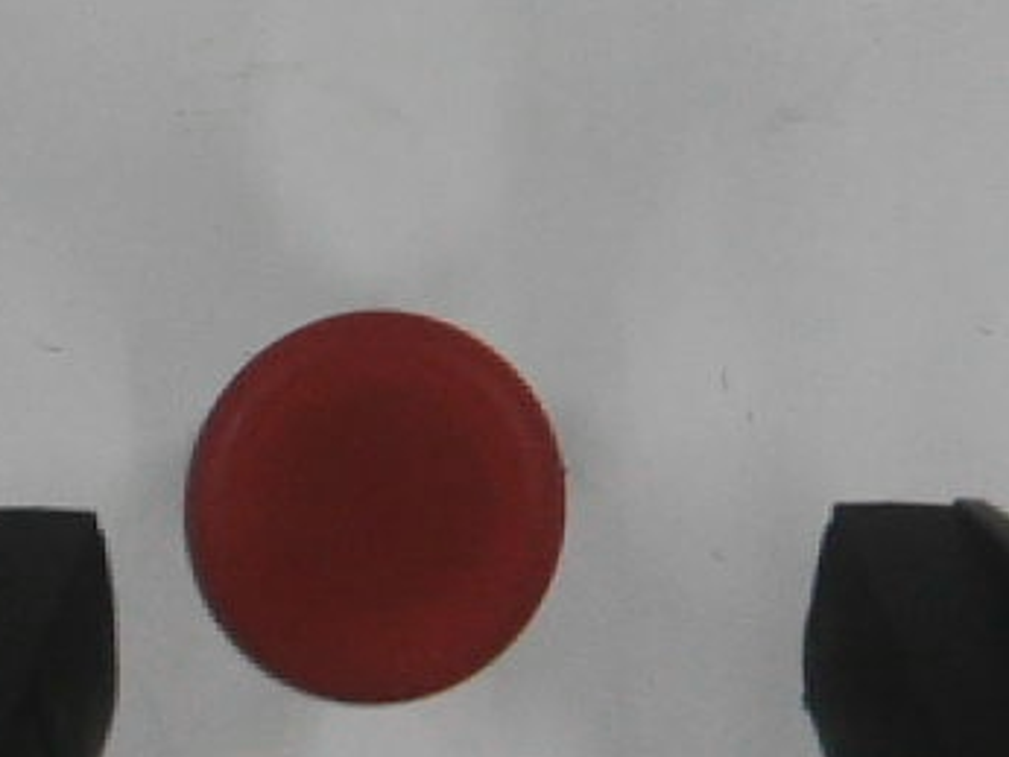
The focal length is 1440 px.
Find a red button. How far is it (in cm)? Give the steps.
Position in the image: (375, 463)
Edges: (375, 314), (375, 700)
Span in pixels = 700 - 314 = 386 px
Physical span ~ 3.9 cm
Depth = focal length * physical span / span in pixels = 1440 * 3.9 / 386 = 14.5 cm
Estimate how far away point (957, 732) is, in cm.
9.1
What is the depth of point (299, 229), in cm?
22.8
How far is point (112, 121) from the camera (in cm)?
22.8
